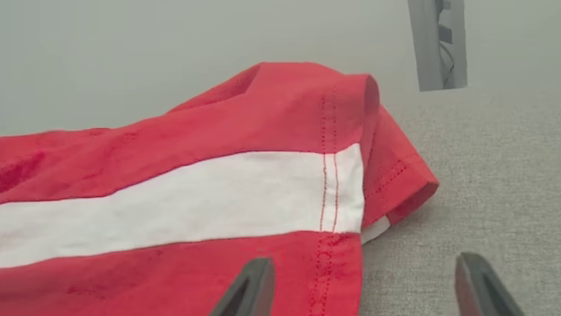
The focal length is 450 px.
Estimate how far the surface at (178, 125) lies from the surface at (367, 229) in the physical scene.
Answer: 109 millimeters.
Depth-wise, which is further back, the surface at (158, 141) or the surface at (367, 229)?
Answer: The surface at (158, 141).
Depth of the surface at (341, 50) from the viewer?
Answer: 676 millimeters.
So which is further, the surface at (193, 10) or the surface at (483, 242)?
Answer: The surface at (193, 10).
